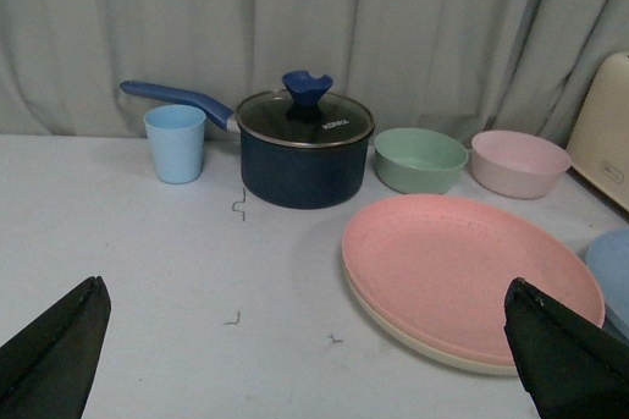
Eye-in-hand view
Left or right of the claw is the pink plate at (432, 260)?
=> right
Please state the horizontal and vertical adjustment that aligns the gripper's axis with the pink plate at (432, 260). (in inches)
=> 6.8 to the right; 9.7 down
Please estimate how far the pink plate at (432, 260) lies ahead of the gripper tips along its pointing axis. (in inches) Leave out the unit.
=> 12.0
